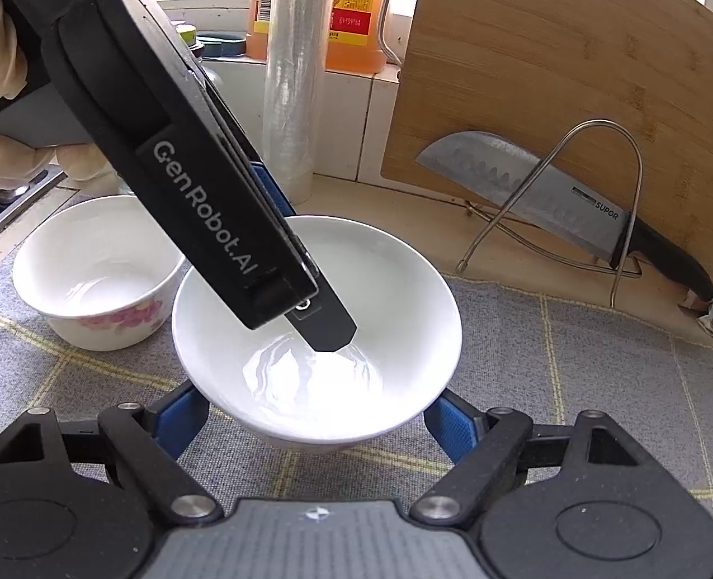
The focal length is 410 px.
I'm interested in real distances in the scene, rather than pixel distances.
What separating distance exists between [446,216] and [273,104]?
0.187 m

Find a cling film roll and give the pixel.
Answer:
(290, 52)

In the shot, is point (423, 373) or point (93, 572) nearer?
point (93, 572)

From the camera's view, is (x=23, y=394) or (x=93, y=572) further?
(x=23, y=394)

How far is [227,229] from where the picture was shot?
80mm

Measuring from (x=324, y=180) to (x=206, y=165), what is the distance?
33.9 centimetres

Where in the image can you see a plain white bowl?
(334, 360)

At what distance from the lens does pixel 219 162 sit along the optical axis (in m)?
0.072

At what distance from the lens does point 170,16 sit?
15.95 inches

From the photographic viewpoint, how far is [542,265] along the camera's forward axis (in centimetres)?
34.5

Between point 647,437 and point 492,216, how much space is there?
0.676ft

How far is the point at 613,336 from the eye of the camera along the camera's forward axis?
29.2cm

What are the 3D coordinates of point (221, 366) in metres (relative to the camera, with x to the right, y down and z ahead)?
(-0.044, 0.025, 0.131)

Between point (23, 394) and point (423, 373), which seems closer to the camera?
point (423, 373)

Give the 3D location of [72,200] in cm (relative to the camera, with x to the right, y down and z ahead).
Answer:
(-26.3, -8.5, 31.6)

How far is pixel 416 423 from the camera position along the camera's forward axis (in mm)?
214

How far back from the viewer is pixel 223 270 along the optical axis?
85 millimetres

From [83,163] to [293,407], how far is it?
112 mm

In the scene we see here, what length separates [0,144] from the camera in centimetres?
9.0
